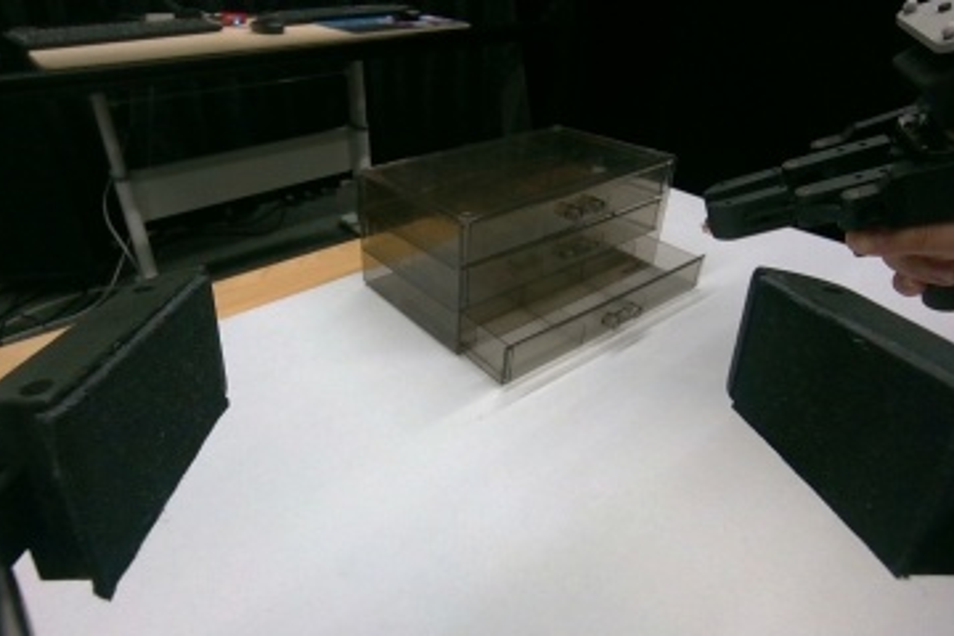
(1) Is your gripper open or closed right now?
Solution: Open
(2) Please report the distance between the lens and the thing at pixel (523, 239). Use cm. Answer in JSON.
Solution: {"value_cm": 41.2}
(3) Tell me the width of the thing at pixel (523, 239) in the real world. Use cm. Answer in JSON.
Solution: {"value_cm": 25.6}
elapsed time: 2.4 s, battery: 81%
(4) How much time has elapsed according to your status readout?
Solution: The elapsed time is 2.4 seconds.
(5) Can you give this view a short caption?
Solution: Smoky drawer unit on a white tabletop
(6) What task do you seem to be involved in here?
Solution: It looks like a task of opening or closing a drawer of a small see-through organizer.
